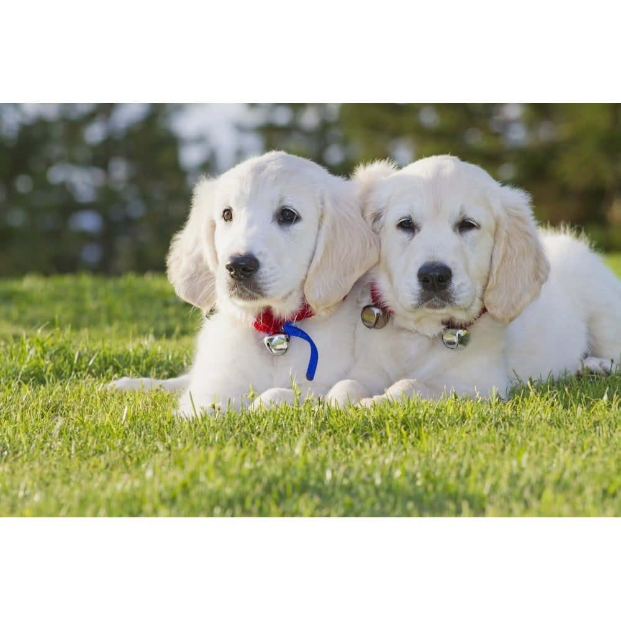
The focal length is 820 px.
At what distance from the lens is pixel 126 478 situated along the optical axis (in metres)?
2.83

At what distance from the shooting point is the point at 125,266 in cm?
1984

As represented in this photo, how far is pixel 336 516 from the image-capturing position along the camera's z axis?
8.46 ft

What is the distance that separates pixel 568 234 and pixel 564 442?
2.90 metres

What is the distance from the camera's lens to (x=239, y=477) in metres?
2.73

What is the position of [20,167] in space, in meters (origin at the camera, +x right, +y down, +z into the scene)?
(-7.22, -3.56, 20.31)

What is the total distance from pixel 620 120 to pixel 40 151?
13.4m

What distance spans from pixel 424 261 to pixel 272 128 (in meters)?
17.7

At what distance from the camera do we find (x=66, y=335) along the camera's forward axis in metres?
5.31

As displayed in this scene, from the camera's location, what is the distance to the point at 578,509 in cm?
251

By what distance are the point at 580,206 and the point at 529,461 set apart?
14.8 m

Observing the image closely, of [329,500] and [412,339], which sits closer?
[329,500]

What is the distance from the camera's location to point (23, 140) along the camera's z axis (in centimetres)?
2012

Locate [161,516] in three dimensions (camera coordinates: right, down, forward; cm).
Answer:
(-46, 64, 255)

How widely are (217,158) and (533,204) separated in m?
17.3

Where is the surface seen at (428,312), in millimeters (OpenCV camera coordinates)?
(558, 10, 3855)

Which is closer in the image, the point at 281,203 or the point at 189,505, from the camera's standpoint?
the point at 189,505

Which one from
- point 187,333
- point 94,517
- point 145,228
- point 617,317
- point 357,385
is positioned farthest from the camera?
point 145,228

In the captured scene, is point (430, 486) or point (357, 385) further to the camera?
point (357, 385)

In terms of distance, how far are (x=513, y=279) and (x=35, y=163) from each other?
18431mm

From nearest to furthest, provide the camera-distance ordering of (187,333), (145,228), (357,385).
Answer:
(357,385) < (187,333) < (145,228)

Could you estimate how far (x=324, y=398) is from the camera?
3.71 metres

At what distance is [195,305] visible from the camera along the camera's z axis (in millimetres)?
4172
